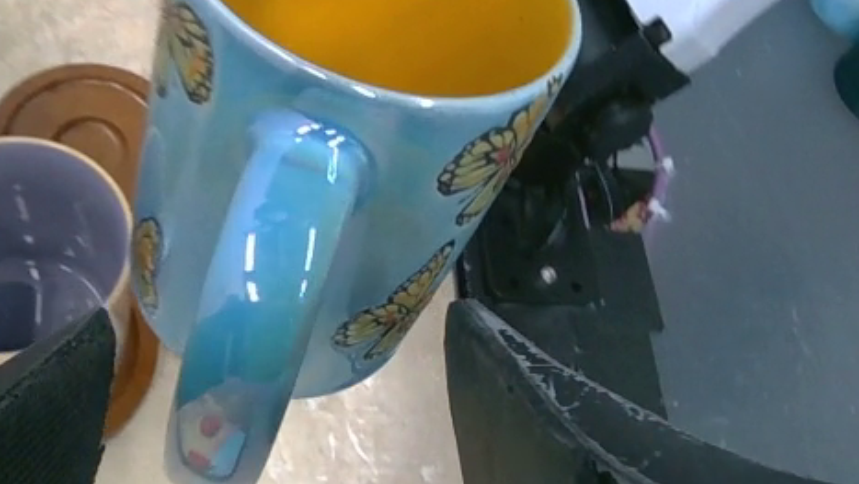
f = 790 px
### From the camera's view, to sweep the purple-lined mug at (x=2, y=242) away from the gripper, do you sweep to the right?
No

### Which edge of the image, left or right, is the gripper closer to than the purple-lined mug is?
Right

